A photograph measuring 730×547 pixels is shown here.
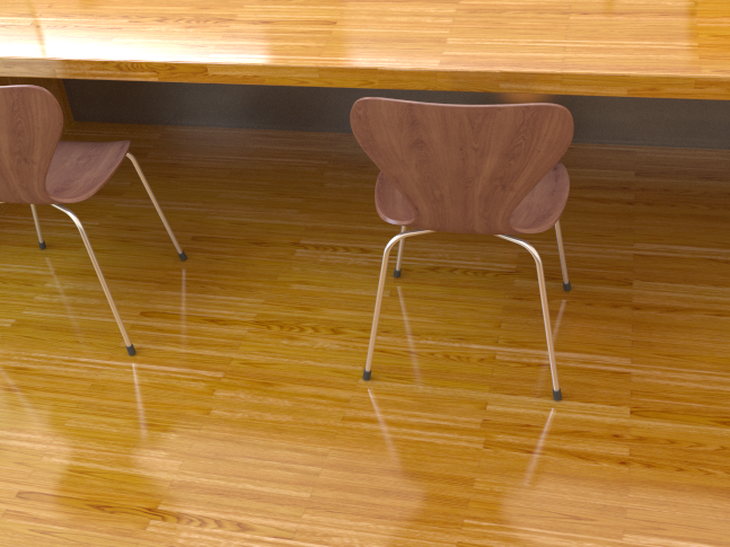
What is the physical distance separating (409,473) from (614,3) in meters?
1.09

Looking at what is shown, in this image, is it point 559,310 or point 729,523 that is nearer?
point 729,523

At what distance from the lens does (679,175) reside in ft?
8.95

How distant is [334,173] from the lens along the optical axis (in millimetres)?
2855

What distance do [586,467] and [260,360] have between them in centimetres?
76

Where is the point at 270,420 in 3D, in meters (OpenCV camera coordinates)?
(-0.20, 0.31, 2.12)

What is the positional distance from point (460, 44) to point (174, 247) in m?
0.97

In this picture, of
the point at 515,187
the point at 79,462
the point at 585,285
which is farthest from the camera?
the point at 585,285

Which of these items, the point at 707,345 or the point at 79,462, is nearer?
the point at 79,462

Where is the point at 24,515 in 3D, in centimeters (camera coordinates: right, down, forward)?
(-68, 49, 196)

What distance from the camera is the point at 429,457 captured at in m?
2.02

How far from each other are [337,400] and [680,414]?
71 centimetres

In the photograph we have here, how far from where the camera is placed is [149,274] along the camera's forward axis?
2.55 meters

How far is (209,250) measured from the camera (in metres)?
2.61

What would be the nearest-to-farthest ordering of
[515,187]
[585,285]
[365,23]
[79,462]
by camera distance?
[515,187], [79,462], [365,23], [585,285]

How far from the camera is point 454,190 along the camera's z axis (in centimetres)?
186

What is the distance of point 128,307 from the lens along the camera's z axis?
245 centimetres

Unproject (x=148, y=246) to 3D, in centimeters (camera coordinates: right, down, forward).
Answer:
(-58, -7, 264)

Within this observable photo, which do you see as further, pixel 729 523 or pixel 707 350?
pixel 707 350

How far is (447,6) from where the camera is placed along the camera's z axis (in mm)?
2239

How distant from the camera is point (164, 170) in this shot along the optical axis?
2.93m

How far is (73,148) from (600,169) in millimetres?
1397

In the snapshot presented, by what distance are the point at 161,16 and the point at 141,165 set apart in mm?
729
